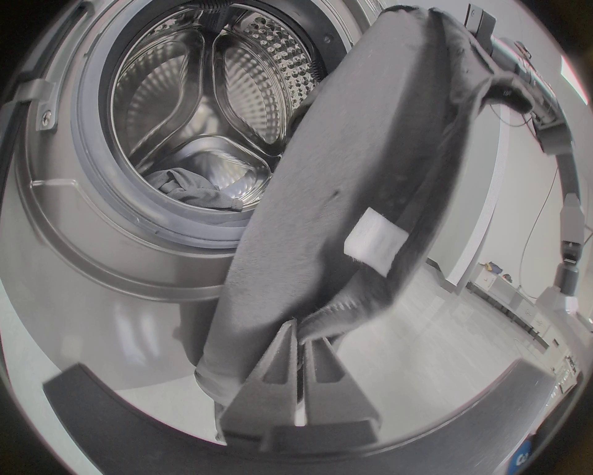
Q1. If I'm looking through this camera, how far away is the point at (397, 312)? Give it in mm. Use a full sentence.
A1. Seen from the camera, the point at (397, 312) lies at a depth of 686 mm.

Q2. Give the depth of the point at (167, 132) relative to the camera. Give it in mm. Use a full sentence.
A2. Seen from the camera, the point at (167, 132) lies at a depth of 254 mm.

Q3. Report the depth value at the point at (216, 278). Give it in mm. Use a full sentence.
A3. From the lens, the point at (216, 278) is about 174 mm away.

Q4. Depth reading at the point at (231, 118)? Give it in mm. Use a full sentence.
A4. Relative to the camera, the point at (231, 118) sits at a depth of 323 mm.

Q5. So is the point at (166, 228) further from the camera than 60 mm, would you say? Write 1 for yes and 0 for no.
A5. 1

